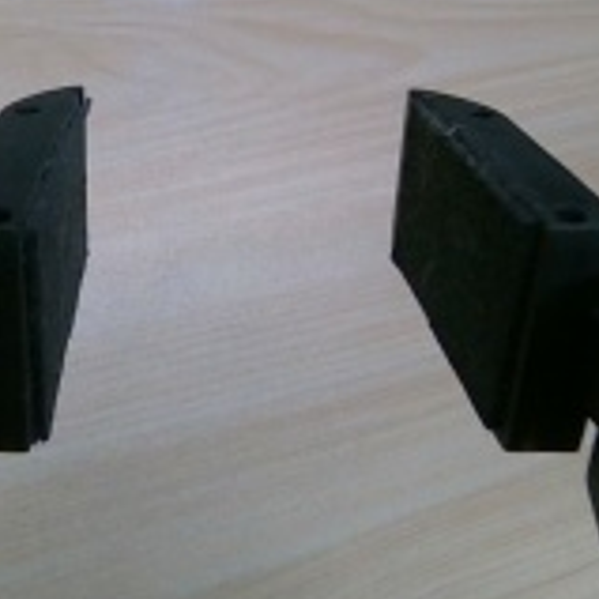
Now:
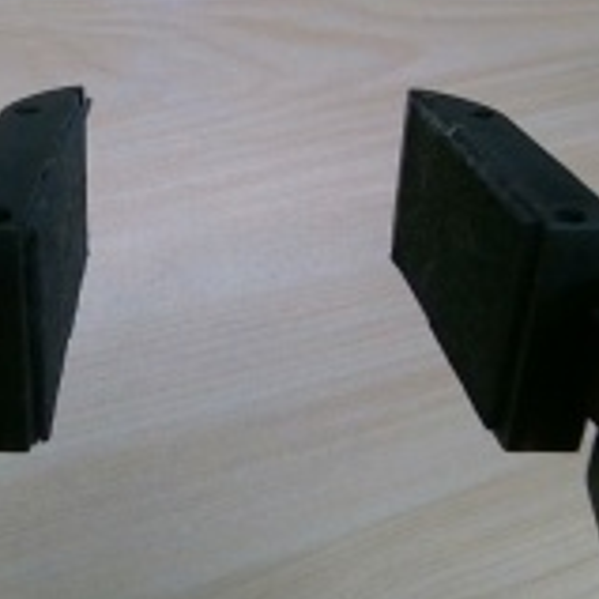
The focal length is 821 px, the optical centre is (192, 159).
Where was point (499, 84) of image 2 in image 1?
[501, 87]
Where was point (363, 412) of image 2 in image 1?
[367, 416]
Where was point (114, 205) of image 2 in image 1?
[118, 207]
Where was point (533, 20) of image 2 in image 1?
[536, 23]
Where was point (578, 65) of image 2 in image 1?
[581, 68]
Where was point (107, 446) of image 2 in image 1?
[110, 449]
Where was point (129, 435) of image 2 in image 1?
[133, 438]
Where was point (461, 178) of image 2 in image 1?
on the gripper
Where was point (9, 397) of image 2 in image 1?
on the gripper
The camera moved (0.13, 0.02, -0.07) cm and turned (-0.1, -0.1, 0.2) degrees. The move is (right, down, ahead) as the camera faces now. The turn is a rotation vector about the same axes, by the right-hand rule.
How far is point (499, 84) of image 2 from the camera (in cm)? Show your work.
In image 1: (501, 87)
Lens distortion: small
Corrected for the turn = (501, 87) rotated by (0.1, 0.1, -0.2) degrees = (502, 84)
Shift in x = 502 - 499 = 3 px, too small to triangulate
Estimated depth ~ 28.1 cm
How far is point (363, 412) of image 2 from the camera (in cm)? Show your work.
In image 1: (367, 416)
Lens distortion: small
Corrected for the turn = (367, 416) rotated by (0.1, 0.1, -0.2) degrees = (369, 414)
Shift in x = 369 - 363 = 6 px, too small to triangulate
Estimated depth ~ 19.6 cm
